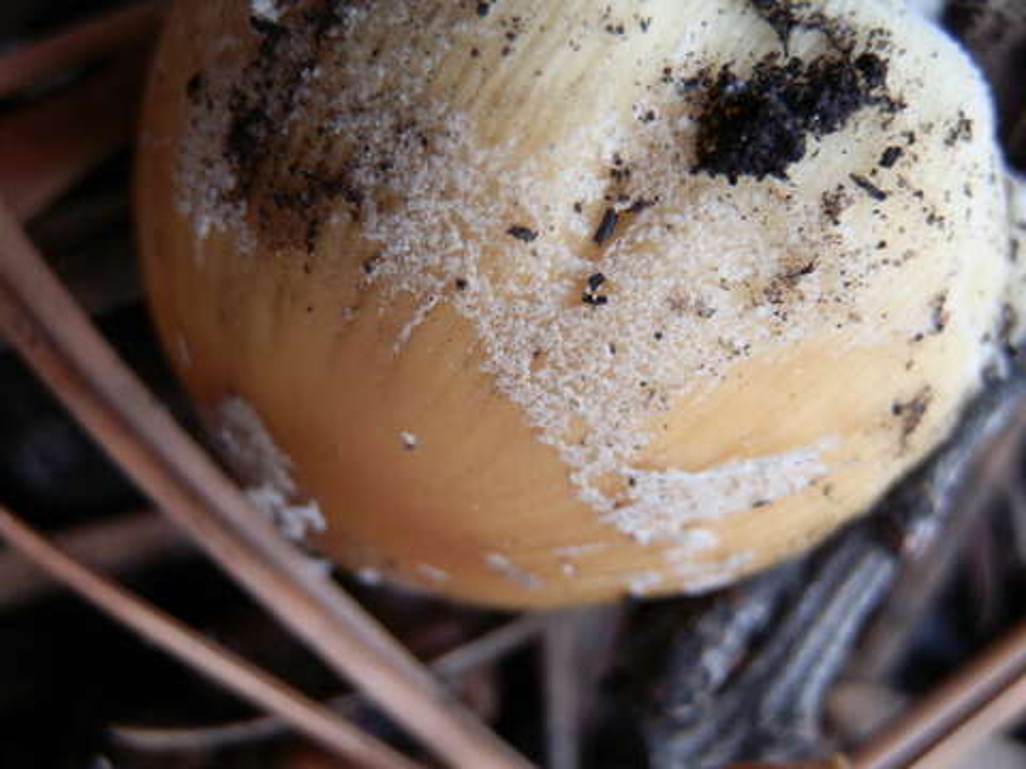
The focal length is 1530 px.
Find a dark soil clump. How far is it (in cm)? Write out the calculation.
Position in the image: (781, 112)
Endpoints: (697, 148), (885, 65)
Apparent size = sqrt((885 - 697)^2 + (148 - 65)^2) = 206 px
Real size: about 1.1 cm
Distance = focal length * real size / apparent size = 1530 * 1.1 / 206 = 8.2 cm
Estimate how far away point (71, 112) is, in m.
0.111
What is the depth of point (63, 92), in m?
0.113
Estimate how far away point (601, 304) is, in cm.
8.3
